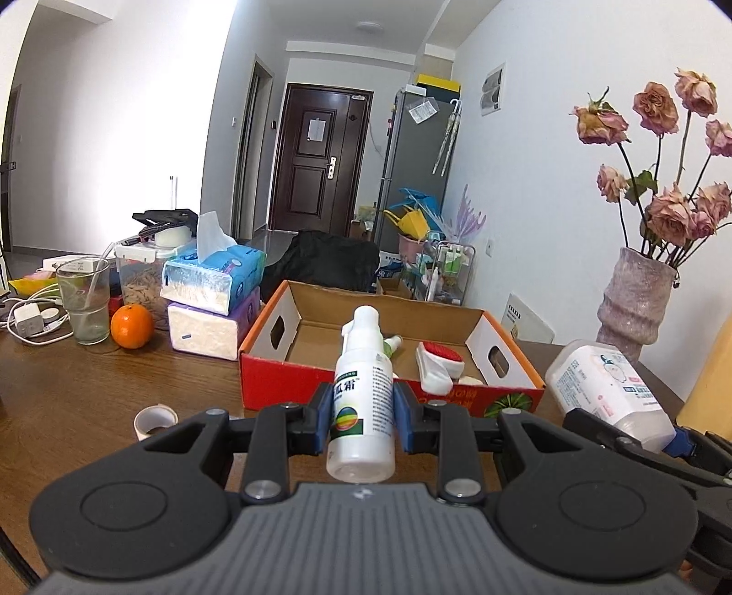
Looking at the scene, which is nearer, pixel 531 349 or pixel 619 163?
pixel 531 349

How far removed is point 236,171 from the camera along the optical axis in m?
3.11

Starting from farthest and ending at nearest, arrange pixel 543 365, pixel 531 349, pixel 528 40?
pixel 528 40, pixel 531 349, pixel 543 365

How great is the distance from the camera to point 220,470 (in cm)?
7.7

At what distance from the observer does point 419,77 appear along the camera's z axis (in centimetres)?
258.5

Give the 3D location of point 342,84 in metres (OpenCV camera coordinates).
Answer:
(-0.289, -2.921, 3.854)

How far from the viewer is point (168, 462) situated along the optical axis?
0.06 m

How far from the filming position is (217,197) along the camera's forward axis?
2.72 m

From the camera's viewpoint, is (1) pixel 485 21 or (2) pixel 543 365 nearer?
(2) pixel 543 365

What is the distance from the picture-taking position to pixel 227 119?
8.145ft

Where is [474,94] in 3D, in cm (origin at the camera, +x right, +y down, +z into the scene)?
(86.2, -165.7, 222.8)

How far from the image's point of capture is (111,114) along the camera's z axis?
1980 mm

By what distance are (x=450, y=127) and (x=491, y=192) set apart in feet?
3.74

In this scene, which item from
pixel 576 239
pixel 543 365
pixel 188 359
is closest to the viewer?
pixel 188 359

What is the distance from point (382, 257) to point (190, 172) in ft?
5.77

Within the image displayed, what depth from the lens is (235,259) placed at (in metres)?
0.42

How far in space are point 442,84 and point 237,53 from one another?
183.4 centimetres

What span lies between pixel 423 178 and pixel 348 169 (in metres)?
1.83

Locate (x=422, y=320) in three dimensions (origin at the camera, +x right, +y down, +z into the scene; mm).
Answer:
(91, 25, 540)

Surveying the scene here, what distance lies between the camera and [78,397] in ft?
0.89

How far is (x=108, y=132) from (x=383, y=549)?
3.34m

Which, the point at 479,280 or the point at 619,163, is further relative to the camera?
the point at 479,280

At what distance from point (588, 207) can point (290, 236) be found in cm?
388.3
